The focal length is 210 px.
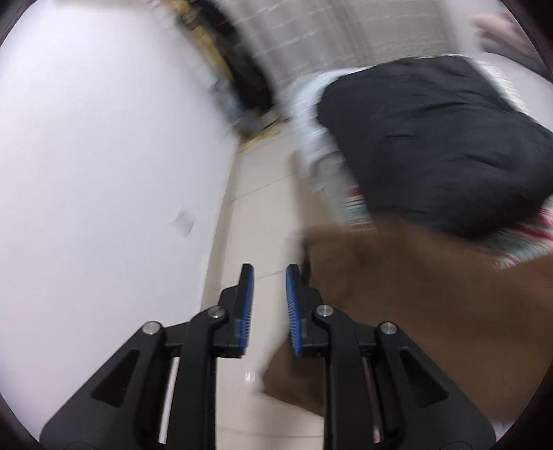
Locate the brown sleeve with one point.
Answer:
(397, 294)

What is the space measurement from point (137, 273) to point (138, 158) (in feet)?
1.524

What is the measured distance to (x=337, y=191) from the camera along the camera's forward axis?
0.957ft

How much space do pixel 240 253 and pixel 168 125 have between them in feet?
2.510

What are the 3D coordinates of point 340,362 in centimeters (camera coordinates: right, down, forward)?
(2.1, 4.1, 5.1)

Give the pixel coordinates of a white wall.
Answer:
(104, 173)

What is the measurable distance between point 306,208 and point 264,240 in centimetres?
23.9

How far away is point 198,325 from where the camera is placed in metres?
0.067

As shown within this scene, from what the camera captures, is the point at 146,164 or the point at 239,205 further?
the point at 239,205

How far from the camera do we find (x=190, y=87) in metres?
1.220

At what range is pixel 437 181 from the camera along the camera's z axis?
11.9 cm

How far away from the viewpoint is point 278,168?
129.7 centimetres

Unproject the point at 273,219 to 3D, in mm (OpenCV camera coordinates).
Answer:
(26, -14, 1036)

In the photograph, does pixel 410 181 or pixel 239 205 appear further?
pixel 239 205

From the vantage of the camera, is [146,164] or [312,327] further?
[146,164]

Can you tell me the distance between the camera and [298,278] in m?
0.099

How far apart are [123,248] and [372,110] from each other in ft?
2.381

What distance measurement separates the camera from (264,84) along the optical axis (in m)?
1.401

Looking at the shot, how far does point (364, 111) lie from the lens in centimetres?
19.2
